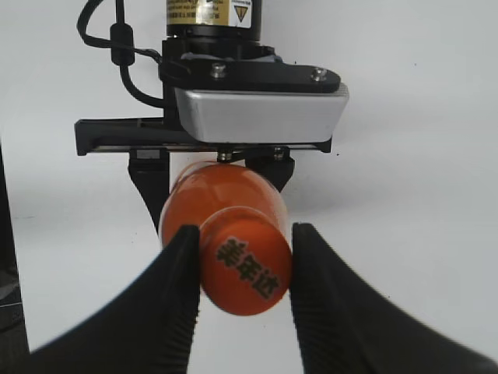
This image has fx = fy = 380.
Quick one: gripper-relative move to the label at (232,13), all three components?

0.5 cm to the left / 6.6 cm up / 12.0 cm forward

The orange cap at (246,256) within 2.3 cm of the fingers' ends?

yes

